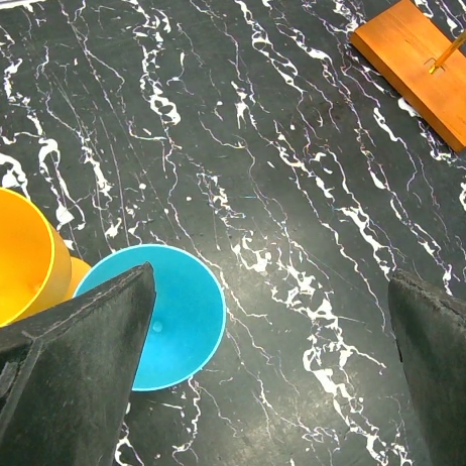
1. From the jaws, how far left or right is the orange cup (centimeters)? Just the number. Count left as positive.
19.5
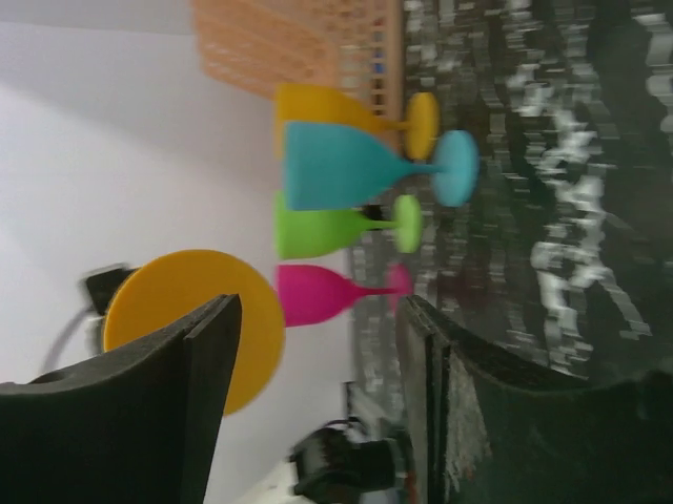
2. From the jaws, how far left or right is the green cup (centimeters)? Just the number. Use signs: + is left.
1.7
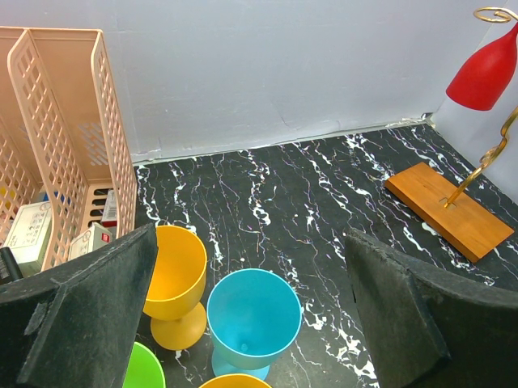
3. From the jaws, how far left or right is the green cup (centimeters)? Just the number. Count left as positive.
9.0
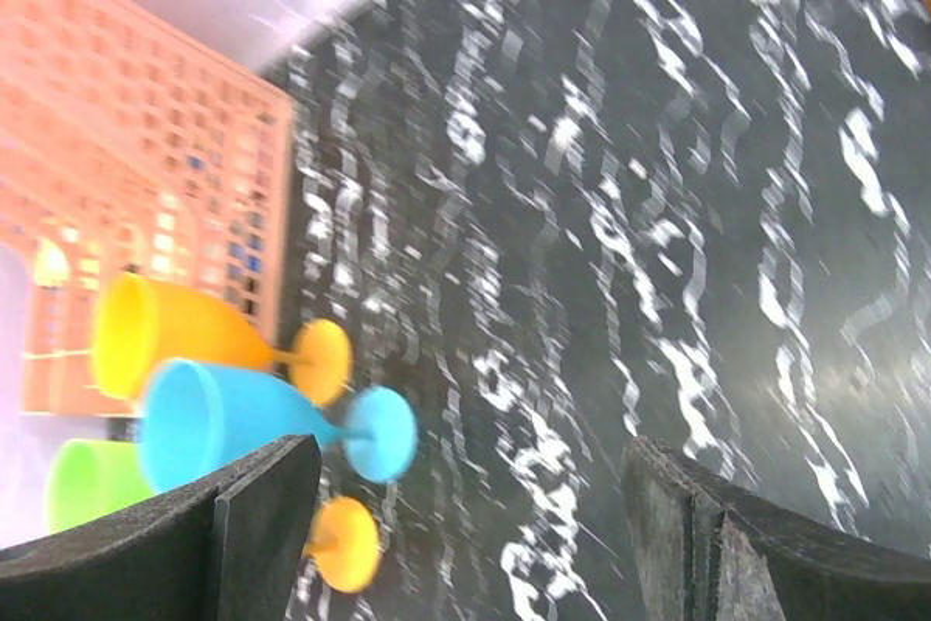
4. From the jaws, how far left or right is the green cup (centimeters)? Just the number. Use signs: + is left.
27.5
